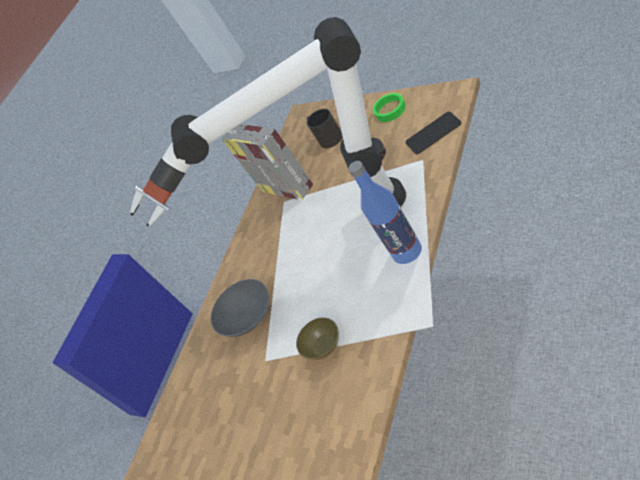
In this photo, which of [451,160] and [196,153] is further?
[451,160]

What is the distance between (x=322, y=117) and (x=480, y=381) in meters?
1.03

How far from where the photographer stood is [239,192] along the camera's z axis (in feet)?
11.69

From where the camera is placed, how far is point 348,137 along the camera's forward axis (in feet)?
5.20

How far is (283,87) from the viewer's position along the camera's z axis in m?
1.48

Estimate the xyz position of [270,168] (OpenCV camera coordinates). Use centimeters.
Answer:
(-13.2, -19.1, 185.9)

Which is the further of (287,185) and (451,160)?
(287,185)

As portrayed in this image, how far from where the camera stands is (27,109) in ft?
17.93

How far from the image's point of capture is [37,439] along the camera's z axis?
312.5 cm

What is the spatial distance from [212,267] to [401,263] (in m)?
1.82

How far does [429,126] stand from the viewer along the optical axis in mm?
1862

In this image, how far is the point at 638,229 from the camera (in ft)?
7.89

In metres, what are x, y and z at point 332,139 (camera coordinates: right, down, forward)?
(0.036, -0.288, 1.991)

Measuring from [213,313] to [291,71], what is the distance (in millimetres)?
647

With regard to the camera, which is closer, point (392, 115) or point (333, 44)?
point (333, 44)

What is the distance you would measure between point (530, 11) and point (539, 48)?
11.93 inches

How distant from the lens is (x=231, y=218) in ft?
11.36
